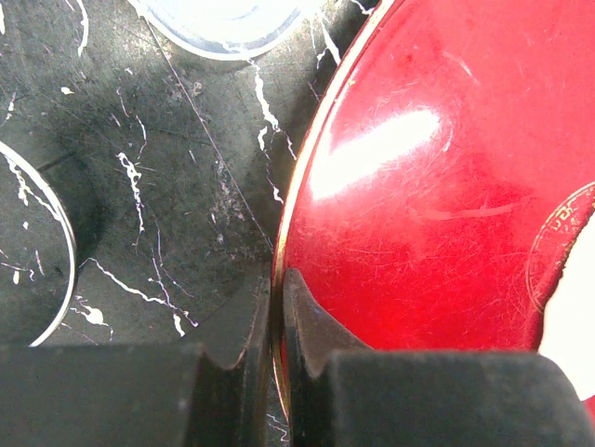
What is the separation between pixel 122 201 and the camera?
0.130 meters

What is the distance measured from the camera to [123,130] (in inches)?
4.86

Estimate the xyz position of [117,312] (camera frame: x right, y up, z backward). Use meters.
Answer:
(-0.065, -0.032, -0.142)

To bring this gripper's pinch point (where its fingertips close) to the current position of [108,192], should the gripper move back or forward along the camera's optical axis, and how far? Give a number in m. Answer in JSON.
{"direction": "back", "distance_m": 0.021}

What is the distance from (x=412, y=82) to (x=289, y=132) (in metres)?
0.045

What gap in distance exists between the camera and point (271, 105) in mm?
131

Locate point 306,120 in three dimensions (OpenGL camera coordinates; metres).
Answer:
(0.003, 0.034, -0.135)

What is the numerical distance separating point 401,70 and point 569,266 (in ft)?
0.386

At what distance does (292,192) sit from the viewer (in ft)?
0.431

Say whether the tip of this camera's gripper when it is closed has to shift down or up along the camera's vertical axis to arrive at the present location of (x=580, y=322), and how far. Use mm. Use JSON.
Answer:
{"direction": "down", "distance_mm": 27}

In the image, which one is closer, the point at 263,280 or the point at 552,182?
the point at 263,280

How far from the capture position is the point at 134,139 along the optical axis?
0.410 feet

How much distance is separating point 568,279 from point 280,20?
16.2cm

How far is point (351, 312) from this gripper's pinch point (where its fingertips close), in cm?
3.6

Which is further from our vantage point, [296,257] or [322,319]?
[296,257]

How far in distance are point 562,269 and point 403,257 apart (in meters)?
0.079

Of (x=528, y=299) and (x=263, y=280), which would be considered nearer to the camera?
(x=263, y=280)

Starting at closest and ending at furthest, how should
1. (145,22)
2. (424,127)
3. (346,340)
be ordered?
1. (346,340)
2. (145,22)
3. (424,127)

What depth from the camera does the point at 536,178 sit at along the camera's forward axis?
6.36 inches

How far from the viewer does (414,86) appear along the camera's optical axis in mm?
137

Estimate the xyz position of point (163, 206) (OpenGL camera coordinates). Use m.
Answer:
(-0.045, 0.006, -0.134)

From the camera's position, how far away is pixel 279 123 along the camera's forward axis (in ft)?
0.439

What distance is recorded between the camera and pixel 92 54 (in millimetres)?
115

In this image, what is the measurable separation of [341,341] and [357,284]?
78mm

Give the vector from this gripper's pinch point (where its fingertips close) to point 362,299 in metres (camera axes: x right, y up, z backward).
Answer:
(0.034, -0.011, -0.012)

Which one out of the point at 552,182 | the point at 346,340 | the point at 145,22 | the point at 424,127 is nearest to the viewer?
the point at 346,340
